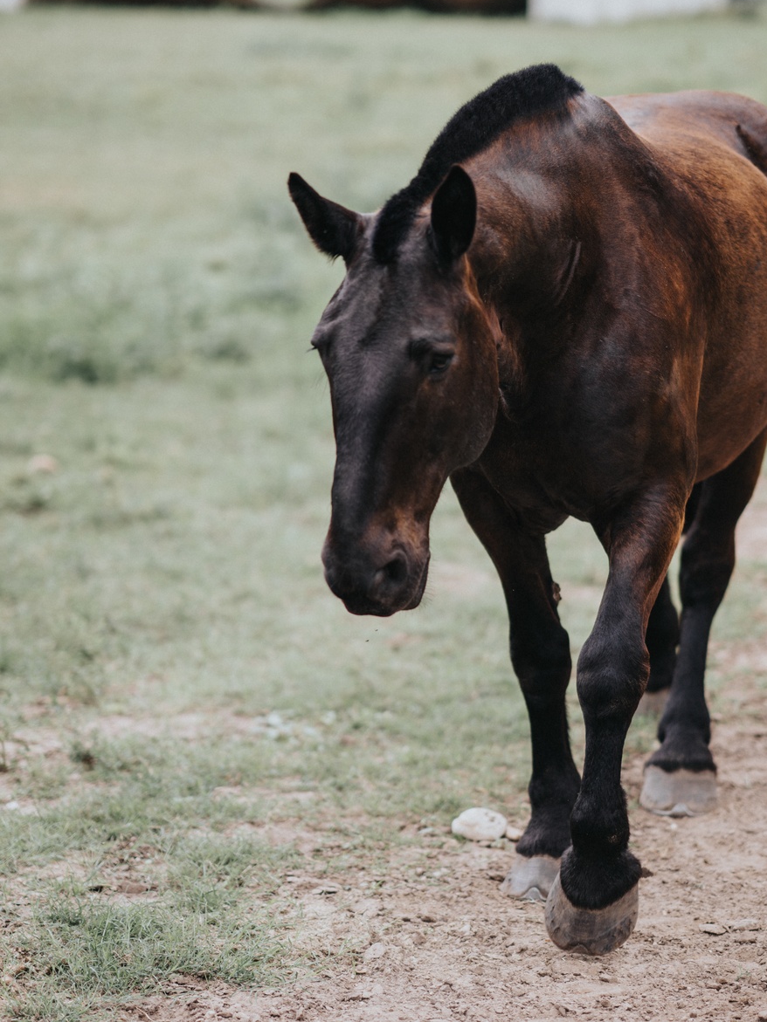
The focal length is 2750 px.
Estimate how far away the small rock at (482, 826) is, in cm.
831.2
